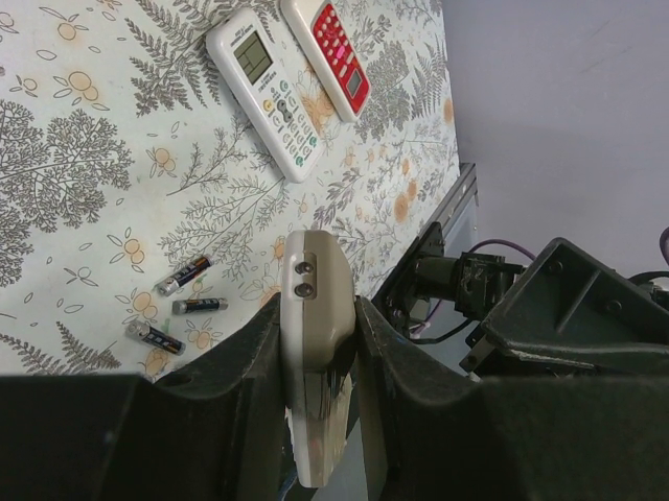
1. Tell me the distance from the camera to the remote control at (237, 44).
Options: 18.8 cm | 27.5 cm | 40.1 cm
27.5 cm
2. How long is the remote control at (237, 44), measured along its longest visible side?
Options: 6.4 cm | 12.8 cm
12.8 cm
